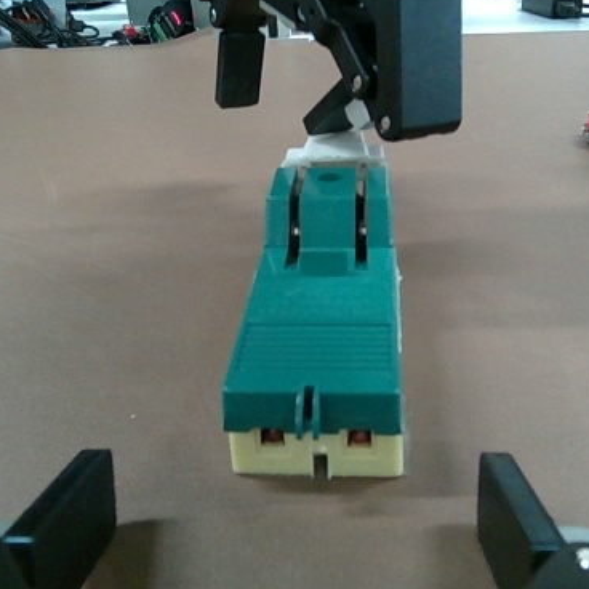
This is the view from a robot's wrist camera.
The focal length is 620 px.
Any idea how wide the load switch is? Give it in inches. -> 1.7
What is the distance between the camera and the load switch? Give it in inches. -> 6.3
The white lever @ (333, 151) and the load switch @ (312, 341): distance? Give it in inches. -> 3.9
